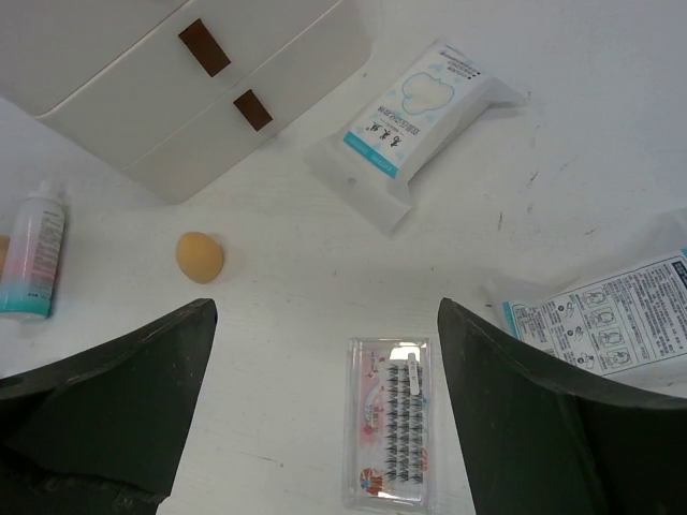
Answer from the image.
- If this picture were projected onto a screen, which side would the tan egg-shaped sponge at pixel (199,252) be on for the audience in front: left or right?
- left
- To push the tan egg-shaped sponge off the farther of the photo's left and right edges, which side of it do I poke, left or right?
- left
